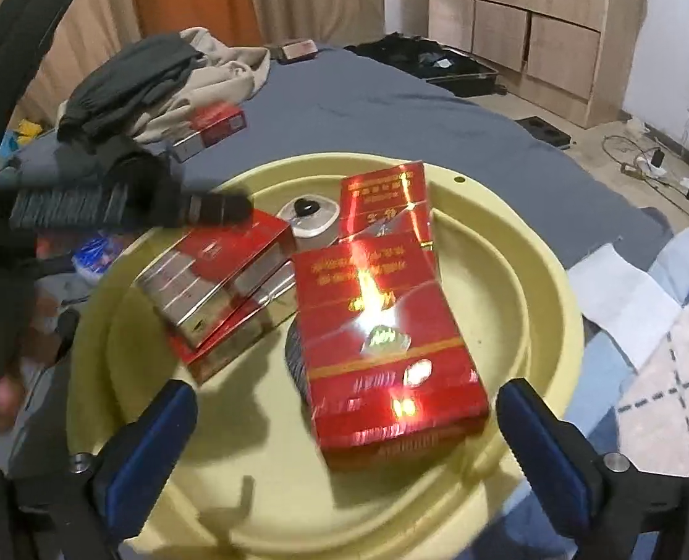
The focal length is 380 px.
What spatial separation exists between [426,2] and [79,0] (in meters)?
1.67

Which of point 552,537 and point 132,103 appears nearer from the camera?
point 552,537

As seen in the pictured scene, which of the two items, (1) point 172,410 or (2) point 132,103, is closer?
(1) point 172,410

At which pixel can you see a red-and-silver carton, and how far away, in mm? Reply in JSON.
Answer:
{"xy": [224, 277], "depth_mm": 165}

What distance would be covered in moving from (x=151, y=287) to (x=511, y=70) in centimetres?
180.7

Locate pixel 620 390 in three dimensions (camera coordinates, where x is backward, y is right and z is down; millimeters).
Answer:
(-131, 120, 49)

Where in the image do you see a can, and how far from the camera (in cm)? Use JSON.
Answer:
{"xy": [305, 216], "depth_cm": 20.3}

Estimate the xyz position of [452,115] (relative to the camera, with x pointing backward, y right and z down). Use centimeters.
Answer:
(-31.6, 9.8, -14.8)

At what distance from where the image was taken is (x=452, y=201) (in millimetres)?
200

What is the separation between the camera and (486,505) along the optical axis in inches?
3.73

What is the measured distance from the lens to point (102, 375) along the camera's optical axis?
0.15m

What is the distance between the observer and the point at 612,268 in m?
0.17

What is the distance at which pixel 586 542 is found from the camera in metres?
0.05

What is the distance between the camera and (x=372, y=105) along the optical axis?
0.34 meters

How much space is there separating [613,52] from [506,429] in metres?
1.72

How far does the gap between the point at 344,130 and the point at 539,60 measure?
1.51 metres

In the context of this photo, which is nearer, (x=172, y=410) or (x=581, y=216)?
(x=172, y=410)

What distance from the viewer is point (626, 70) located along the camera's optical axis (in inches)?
46.26

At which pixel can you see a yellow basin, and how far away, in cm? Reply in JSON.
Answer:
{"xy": [557, 286], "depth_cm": 14.1}

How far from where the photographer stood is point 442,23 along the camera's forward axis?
1.62m

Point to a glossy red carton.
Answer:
(384,347)
